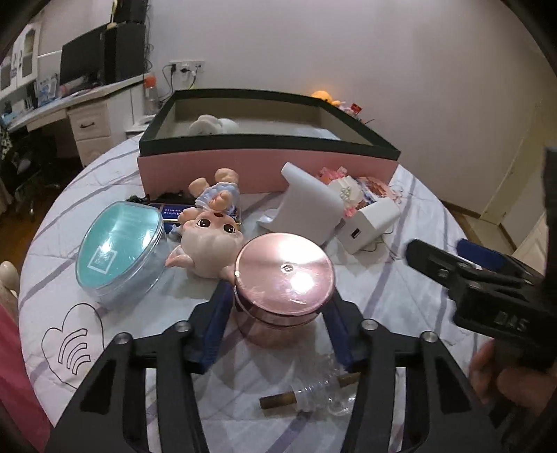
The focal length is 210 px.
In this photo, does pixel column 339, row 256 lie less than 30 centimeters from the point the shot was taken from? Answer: Yes
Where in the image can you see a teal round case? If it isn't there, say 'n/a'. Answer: column 118, row 244
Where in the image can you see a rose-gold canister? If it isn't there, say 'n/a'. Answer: column 284, row 275
